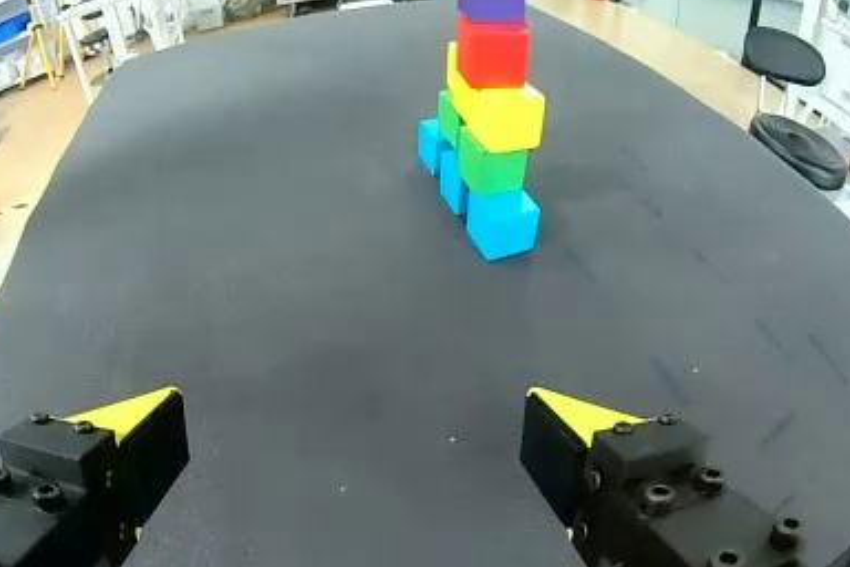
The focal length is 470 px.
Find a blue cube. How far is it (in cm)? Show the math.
Location: (501, 224)
Edge pixels: (500, 193), (507, 255)
Size in the image = √((507 - 500)² + (255 - 193)²) = 62 px
Physical size ≈ 3.4 cm
Depth = focal length × physical size / size in the image = 470 × 3.4 / 62 = 25.8 cm
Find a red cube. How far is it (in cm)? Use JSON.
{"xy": [492, 47], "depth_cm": 21.1}
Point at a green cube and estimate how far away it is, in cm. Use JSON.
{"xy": [492, 171], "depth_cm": 24.0}
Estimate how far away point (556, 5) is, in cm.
352.4
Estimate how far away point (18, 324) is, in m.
0.24
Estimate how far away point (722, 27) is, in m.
2.80
